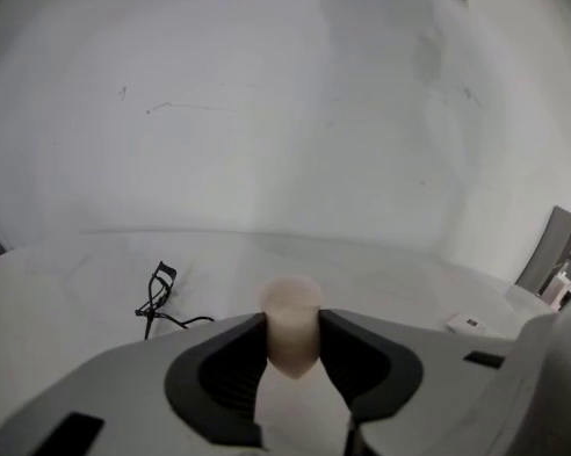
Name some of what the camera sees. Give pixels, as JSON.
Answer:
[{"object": "sponge", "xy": [290, 330]}]

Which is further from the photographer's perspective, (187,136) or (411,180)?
(411,180)

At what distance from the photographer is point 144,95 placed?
0.16 meters

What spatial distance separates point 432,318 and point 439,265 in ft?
0.55

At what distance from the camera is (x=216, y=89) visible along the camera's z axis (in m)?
0.18

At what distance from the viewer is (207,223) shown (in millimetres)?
247

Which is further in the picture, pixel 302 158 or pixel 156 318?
pixel 302 158

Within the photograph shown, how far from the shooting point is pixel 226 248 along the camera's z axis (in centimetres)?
21.3

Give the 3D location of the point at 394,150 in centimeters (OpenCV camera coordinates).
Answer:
(16.2, -11.6, 22.5)

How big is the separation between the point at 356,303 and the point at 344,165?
178mm

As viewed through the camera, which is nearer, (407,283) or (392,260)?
(407,283)

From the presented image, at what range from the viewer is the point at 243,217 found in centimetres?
24.9

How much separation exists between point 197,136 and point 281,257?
0.19 metres

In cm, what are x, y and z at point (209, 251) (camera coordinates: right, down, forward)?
(-9.4, 2.9, 20.4)

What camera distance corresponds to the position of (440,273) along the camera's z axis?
0.24 m

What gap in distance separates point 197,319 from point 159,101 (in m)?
0.27

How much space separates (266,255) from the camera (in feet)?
0.70

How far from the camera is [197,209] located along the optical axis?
23.8 centimetres
